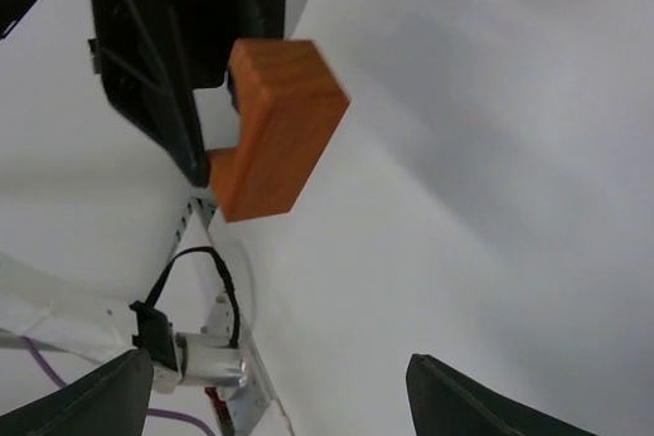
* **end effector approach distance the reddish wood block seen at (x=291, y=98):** 6.1 centimeters.
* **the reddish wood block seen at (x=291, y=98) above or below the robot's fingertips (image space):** Above.
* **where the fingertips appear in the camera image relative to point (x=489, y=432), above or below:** Above.
